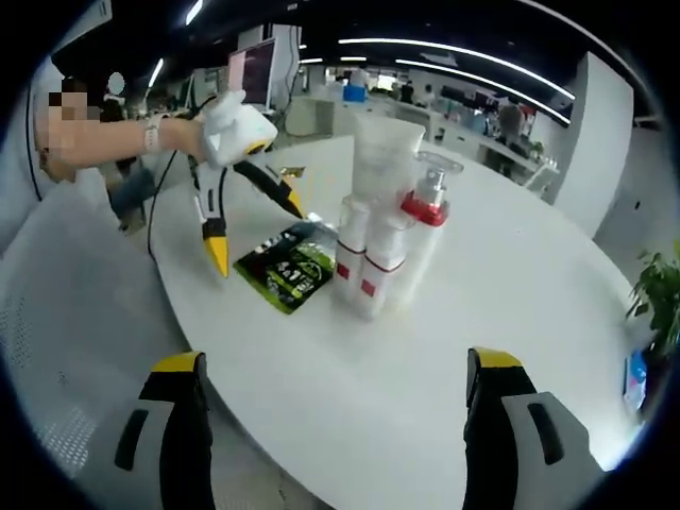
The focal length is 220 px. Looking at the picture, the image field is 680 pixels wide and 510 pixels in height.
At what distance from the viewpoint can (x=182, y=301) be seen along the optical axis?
224mm

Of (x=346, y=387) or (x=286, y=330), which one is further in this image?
(x=286, y=330)

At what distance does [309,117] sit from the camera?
119.72 inches

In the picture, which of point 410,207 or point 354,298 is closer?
point 410,207

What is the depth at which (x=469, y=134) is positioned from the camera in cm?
184.5

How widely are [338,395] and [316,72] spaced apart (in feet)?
17.35

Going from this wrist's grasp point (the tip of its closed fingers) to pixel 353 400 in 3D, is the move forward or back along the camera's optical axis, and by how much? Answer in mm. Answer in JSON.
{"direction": "forward", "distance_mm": 40}

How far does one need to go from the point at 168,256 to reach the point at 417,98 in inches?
192.29

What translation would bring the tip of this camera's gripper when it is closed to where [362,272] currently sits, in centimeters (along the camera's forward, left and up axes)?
(6.8, -1.2, 4.1)

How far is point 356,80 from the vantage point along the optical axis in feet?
10.04

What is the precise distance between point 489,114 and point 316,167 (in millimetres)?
4613

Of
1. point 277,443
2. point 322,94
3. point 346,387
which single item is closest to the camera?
point 277,443

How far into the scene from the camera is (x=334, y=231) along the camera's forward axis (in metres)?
0.34

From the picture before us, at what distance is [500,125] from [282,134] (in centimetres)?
362.2

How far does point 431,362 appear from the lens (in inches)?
7.70

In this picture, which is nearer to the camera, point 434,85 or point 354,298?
point 354,298

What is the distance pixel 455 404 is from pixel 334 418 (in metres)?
0.12

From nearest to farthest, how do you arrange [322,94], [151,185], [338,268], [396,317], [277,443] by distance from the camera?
[277,443] < [338,268] < [396,317] < [151,185] < [322,94]

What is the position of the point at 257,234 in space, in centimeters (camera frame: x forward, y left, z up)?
(32.6, 11.9, 3.3)

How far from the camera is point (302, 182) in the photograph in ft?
1.54

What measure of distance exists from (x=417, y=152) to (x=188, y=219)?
38.5 centimetres

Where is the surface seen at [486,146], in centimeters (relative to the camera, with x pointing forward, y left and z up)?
(168.4, -149.1, 109.8)

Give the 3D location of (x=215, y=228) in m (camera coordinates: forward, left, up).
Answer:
(0.219, 0.131, 0.030)

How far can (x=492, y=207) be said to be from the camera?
1.606 ft

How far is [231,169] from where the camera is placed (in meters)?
0.52

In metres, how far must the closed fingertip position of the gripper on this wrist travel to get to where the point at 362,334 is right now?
0.10

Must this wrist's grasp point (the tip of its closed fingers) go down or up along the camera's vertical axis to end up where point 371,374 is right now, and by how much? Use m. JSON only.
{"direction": "down", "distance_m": 0.054}
